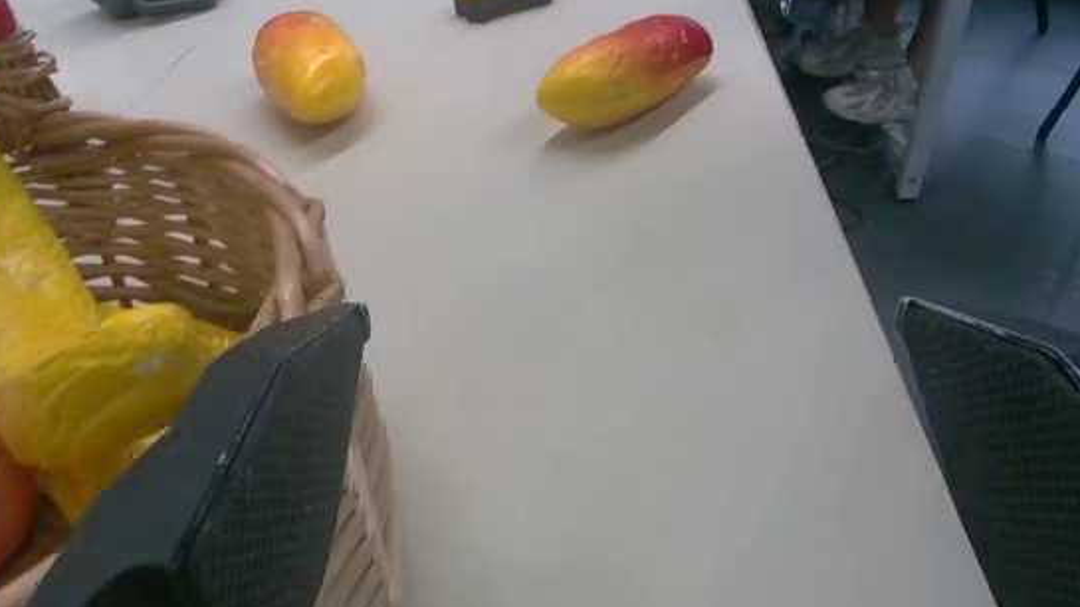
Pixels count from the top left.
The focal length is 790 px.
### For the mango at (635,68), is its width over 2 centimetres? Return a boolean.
true

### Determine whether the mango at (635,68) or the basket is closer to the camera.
the basket

